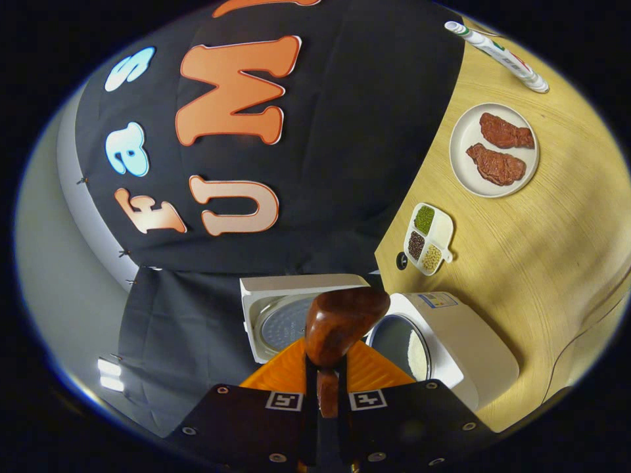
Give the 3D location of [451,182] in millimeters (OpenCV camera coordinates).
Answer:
(323, -150, 416)

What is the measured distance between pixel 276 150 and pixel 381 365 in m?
0.594

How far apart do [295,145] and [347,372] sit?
0.585 meters

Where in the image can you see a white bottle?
[495, 53]

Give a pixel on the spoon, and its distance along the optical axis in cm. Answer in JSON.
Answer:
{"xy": [340, 325], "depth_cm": 7.9}

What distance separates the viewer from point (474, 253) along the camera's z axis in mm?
342

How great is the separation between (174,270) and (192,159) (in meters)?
0.823

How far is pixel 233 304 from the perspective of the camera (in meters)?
0.888

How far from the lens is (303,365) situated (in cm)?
9.3

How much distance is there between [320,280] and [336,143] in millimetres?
440

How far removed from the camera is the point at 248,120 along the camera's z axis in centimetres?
45.4

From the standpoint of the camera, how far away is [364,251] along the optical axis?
3.347ft

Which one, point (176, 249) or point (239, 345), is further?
point (176, 249)

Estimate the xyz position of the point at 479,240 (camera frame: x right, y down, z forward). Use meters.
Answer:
(0.328, 0.006, 0.331)

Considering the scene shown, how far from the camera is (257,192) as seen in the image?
66.6 centimetres

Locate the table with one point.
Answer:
(551, 263)

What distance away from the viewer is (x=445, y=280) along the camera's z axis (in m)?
0.428

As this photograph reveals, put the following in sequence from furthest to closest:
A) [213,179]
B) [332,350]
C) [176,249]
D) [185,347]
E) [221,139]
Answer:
[176,249]
[185,347]
[213,179]
[221,139]
[332,350]

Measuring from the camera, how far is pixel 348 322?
78mm

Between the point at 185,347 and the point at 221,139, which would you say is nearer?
the point at 221,139
